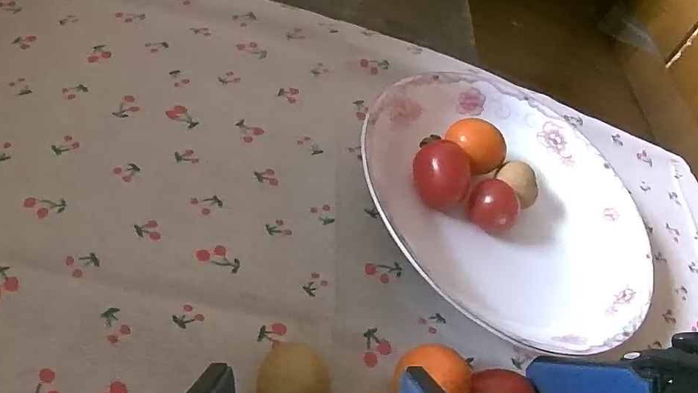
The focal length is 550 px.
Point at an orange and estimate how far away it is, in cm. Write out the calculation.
Location: (476, 136)
Edge pixels: (460, 119), (498, 167)
Apparent span = √((498 − 460)² + (167 − 119)²) = 61 px
Real span ≈ 3.4 cm
Depth = focal length × real span ÷ apparent span = 550 × 3.4 ÷ 61 = 30.7 cm
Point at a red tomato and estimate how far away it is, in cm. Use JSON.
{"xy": [492, 383], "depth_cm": 22.3}
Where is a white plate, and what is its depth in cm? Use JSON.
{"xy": [563, 283], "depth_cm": 29.4}
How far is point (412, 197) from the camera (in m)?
0.288
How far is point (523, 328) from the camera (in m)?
0.261
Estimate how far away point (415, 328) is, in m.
0.256
